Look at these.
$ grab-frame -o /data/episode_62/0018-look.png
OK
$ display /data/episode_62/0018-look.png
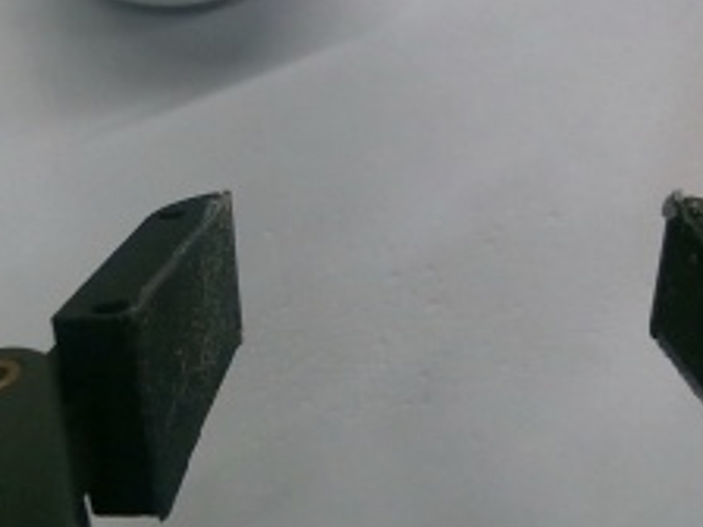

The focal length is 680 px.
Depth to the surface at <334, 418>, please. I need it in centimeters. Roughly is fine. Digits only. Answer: 16
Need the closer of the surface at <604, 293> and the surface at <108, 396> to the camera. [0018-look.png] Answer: surface at <108, 396>
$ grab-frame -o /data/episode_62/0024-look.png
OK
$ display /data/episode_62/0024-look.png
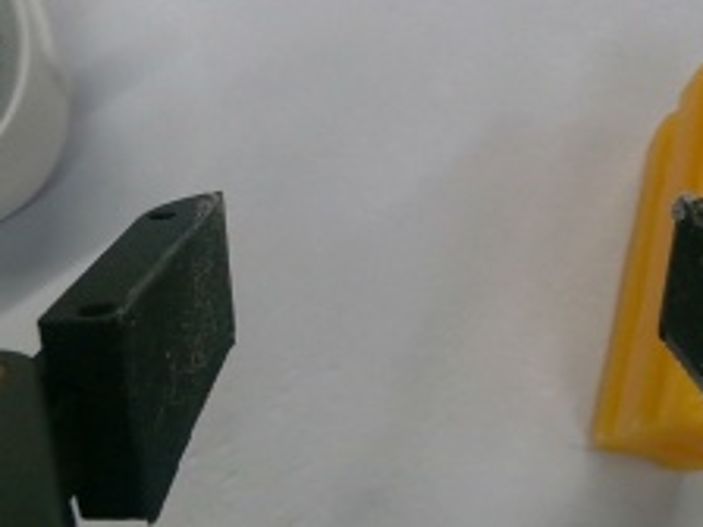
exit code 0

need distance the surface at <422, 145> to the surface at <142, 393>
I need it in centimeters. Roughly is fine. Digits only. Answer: 16
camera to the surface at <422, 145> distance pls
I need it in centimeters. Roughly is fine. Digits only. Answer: 23
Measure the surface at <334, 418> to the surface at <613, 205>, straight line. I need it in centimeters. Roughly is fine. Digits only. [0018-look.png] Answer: 9
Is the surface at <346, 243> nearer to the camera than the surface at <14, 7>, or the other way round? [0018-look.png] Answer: surface at <346, 243>
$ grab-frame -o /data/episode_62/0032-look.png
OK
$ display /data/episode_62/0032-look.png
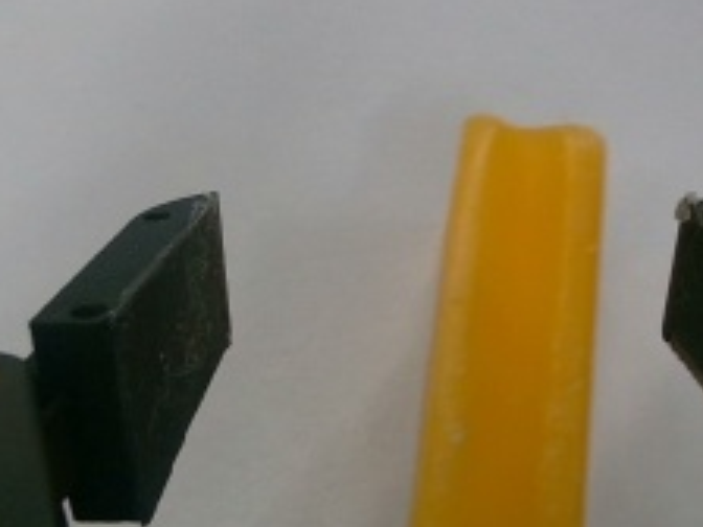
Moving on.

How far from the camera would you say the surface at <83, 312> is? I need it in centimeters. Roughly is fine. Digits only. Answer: 8
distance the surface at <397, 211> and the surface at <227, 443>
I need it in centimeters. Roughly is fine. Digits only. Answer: 8
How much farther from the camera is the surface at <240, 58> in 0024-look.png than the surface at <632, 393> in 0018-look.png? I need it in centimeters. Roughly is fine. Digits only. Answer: 9
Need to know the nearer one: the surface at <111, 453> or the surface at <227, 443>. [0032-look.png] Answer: surface at <111, 453>
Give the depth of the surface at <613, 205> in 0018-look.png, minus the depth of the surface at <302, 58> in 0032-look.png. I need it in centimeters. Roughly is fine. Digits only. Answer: -4
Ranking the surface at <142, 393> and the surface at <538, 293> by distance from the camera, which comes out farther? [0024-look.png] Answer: surface at <538, 293>
